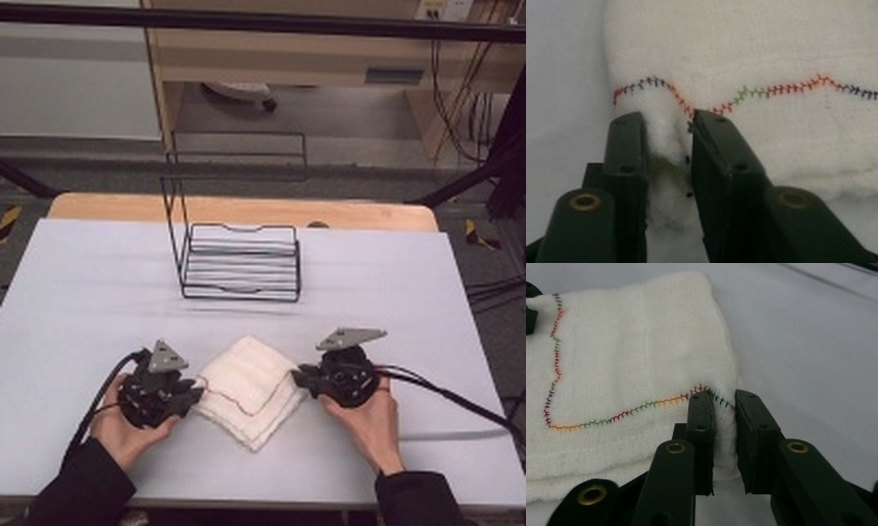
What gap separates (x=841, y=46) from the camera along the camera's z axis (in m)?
0.143

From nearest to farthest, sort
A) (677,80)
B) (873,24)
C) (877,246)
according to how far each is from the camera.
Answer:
(677,80), (877,246), (873,24)

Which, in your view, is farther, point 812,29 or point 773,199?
point 812,29

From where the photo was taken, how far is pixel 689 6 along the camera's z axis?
12.1 cm

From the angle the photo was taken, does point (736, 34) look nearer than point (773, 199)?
No

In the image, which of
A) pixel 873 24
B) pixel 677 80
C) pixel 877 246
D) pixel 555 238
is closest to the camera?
pixel 555 238

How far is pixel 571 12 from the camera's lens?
14.0cm

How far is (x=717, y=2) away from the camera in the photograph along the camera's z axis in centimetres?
13.0

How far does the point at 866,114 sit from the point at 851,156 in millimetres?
30

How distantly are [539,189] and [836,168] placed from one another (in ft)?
0.288

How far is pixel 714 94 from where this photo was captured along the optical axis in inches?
4.18

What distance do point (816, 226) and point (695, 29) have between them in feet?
0.235

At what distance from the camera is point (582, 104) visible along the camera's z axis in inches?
4.98

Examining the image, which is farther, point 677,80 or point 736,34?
point 736,34

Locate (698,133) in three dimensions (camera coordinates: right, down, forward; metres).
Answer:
(-0.001, 0.000, 0.090)

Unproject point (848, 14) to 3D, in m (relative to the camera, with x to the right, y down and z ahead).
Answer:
(0.053, -0.044, 0.149)

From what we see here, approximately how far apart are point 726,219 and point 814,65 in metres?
0.080

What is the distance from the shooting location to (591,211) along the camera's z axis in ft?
0.208

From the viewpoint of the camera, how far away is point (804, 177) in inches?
4.20

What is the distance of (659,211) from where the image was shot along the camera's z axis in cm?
9.6

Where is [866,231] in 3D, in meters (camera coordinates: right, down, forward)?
(0.048, 0.030, 0.121)

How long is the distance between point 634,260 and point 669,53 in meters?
0.059

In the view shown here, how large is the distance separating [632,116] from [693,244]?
0.047m
